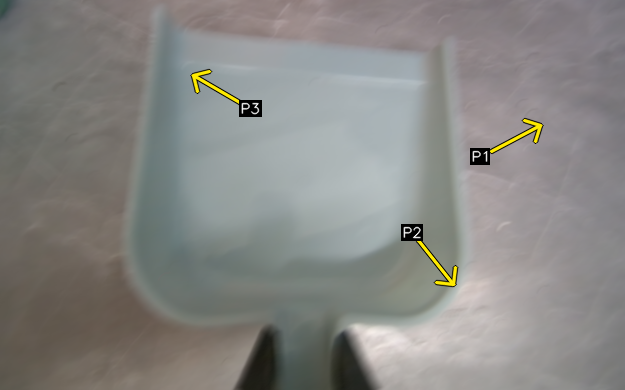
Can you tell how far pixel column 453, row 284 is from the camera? 0.073 m
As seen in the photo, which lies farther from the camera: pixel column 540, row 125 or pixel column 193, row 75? pixel column 540, row 125
